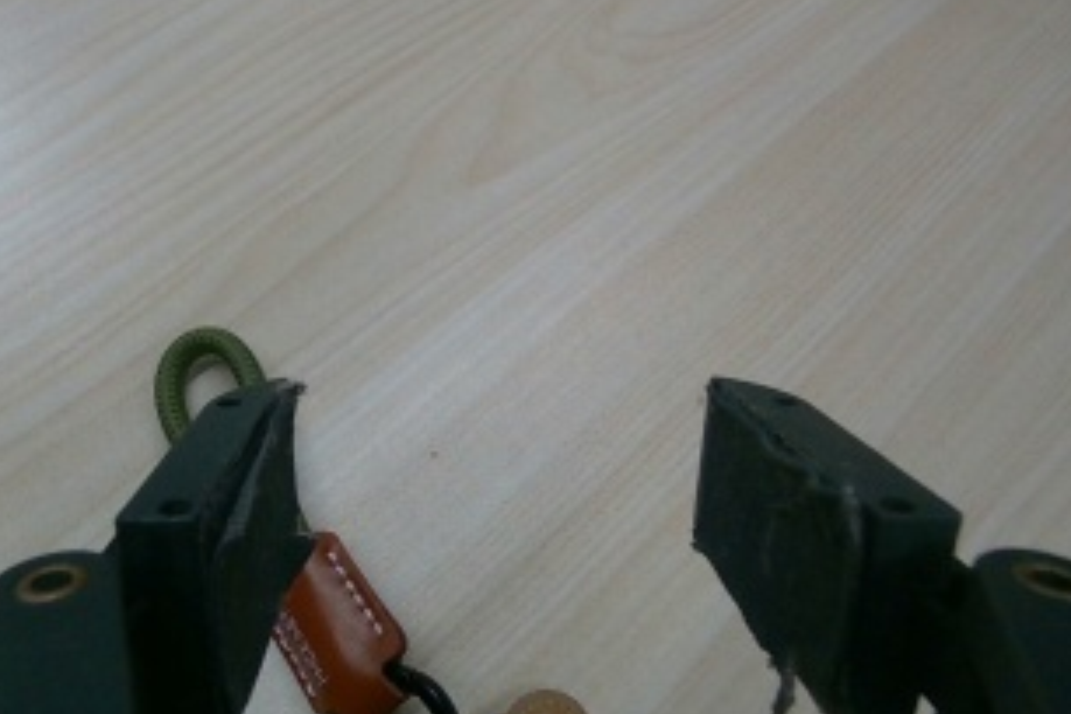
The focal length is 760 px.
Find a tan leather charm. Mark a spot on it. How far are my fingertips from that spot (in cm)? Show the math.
Where the fingertips would meet: at (502, 428), depth ≈ 11.4 cm
Tan leather charm: at (341, 638), depth ≈ 15.5 cm
Forward = object depth - fingertip depth = 15.5 - 11.4 = 4.1 cm
Right of the fingertips ≈ -2.9 cm
Down from the fingertips ≈ 4.6 cm
Total distance = √(forward² + right² + down²) = √(4.1² + (-2.9)² + 4.6²) = 6.8 cm
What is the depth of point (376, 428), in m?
0.192
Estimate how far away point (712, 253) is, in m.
0.221
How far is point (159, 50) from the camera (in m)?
0.253
